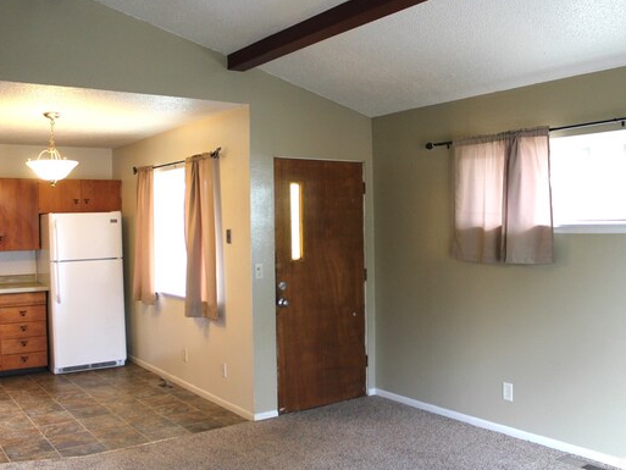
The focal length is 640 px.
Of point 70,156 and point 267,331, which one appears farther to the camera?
point 70,156

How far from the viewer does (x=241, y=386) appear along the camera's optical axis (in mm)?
4978

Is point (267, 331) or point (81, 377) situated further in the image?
point (81, 377)

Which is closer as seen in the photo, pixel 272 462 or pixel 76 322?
pixel 272 462

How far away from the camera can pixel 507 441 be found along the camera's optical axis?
13.9 ft

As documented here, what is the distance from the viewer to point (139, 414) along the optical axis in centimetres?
505

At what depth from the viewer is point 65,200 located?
6789 millimetres

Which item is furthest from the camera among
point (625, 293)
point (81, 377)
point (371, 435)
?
point (81, 377)

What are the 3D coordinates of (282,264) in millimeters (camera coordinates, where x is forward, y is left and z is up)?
(4987, 237, -227)

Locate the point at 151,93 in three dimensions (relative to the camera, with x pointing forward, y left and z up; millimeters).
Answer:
(4314, 1086, 955)

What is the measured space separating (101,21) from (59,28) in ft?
0.92

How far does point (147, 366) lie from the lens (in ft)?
21.5

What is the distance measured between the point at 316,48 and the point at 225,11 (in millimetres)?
687

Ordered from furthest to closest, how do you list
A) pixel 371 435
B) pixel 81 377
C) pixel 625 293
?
pixel 81 377
pixel 371 435
pixel 625 293

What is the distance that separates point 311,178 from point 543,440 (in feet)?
8.29

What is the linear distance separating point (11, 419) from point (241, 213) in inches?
94.0

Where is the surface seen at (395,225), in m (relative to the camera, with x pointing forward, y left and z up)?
(5.23, -0.68, 0.08)

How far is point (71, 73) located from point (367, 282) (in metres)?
2.83

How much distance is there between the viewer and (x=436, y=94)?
15.4ft

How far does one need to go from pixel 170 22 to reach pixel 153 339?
333 centimetres

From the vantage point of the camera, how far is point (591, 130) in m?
3.82

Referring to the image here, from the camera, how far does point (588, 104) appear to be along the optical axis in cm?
384

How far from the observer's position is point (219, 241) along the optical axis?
203 inches
